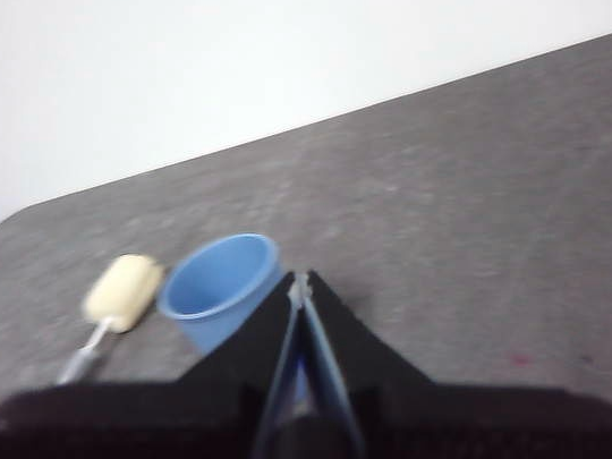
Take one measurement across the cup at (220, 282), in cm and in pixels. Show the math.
Actual span ~ 8.1 cm
Endpoints: (179, 325), (267, 236)
Apparent span = sqrt((267 - 179)**2 + (325 - 236)**2) = 125 px
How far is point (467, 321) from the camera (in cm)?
36.1
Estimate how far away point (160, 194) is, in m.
0.826
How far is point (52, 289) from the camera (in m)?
0.676
